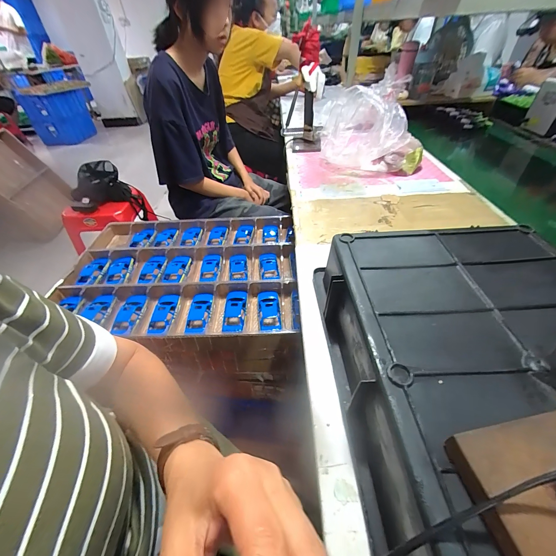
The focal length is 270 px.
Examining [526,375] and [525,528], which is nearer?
[525,528]

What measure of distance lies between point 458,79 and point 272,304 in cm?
130.9

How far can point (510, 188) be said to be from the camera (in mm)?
1111

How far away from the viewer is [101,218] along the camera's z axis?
1239mm

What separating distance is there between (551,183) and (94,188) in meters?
1.931

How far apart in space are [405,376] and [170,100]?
0.961 metres

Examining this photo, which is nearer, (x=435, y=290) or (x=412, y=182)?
(x=435, y=290)

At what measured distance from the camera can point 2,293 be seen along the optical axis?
0.646 ft

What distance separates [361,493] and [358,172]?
730 mm

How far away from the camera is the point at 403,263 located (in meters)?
0.322

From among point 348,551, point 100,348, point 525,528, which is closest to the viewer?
point 525,528

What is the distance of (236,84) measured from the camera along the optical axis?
4.481 feet

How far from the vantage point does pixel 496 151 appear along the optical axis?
1200 mm

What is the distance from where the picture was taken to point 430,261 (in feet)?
1.060

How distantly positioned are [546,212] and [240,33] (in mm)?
1735

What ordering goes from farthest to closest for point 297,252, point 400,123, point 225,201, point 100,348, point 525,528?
point 225,201, point 400,123, point 297,252, point 100,348, point 525,528

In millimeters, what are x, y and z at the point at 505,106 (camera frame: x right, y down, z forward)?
(939, -706, 1095)

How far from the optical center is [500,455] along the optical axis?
166 millimetres

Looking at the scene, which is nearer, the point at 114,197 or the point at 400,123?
the point at 400,123

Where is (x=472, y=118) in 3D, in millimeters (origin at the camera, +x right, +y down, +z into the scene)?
(757, -621, 1033)

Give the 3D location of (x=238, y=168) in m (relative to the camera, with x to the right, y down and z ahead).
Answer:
(-0.173, -0.477, 1.157)

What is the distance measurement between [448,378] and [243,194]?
0.995 m

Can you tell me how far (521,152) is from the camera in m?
0.937
